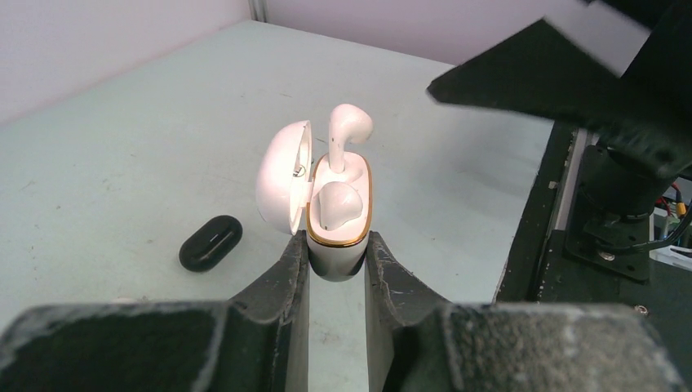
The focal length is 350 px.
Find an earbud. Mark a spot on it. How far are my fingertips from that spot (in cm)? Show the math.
Where the fingertips would meet: at (342, 238), depth ≈ 14.9 cm
Earbud: at (349, 120), depth ≈ 13.6 cm
Ahead = object depth - fingertip depth = 13.6 - 14.9 = -1.3 cm
Right of the fingertips ≈ 0.3 cm
Down from the fingertips ≈ -4.7 cm
Total distance = sqrt(ahead^2 + right^2 + down^2) = sqrt((-1.3)^2 + 0.3^2 + (-4.7)^2) = 4.9 cm
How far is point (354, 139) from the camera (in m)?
0.14
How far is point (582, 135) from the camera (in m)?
0.48
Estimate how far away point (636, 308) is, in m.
0.29
